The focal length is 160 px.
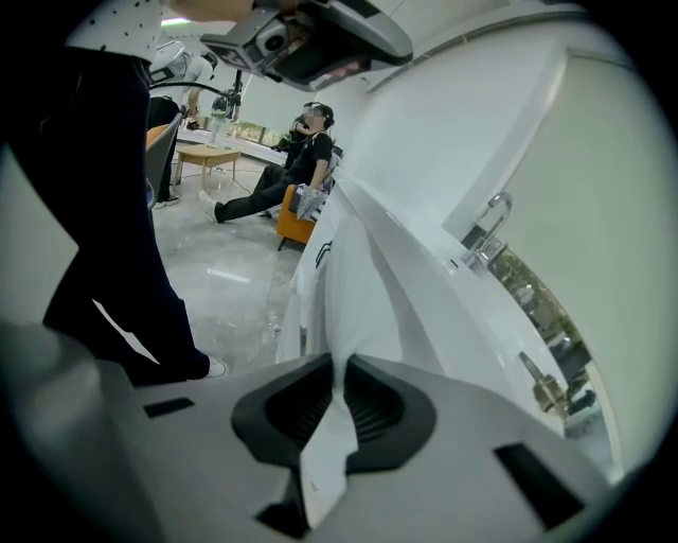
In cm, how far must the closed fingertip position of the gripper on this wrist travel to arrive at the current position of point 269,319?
82.0

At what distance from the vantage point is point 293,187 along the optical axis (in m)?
0.962

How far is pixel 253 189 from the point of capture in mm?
1880

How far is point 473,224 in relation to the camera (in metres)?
0.673

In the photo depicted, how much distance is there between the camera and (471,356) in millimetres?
96

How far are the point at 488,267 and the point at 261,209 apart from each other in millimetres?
1451

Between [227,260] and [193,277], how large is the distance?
0.827 feet

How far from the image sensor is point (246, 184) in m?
1.910

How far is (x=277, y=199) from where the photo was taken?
1.163 meters

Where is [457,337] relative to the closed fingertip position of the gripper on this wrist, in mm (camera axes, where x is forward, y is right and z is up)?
(6, 105, -1)

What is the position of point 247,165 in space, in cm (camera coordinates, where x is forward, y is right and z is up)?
(257.6, -187.5, 217.2)

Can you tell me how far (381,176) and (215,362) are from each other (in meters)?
1.653

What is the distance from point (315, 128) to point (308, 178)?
478 millimetres

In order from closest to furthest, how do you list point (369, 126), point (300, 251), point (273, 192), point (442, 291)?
point (442, 291) → point (273, 192) → point (300, 251) → point (369, 126)

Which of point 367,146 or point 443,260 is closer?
point 443,260

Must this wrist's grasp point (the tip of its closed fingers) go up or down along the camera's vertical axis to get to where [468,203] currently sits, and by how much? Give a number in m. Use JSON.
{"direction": "up", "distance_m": 0.385}

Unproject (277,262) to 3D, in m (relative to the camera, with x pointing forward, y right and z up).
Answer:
(1.139, -0.475, 0.087)

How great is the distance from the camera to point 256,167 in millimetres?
2733

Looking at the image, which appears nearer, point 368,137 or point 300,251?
point 300,251

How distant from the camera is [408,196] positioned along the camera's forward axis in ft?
2.928

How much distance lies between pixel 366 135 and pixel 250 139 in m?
3.246

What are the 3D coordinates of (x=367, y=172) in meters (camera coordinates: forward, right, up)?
(1.507, 0.276, 1.074)

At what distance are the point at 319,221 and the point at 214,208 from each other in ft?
3.387

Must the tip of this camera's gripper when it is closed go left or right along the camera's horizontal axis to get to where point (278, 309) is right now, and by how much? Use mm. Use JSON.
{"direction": "left", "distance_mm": 355}

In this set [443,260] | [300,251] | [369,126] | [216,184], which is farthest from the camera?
[369,126]

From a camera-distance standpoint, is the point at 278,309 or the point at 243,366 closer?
the point at 243,366

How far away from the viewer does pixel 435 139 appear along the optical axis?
73.5 centimetres
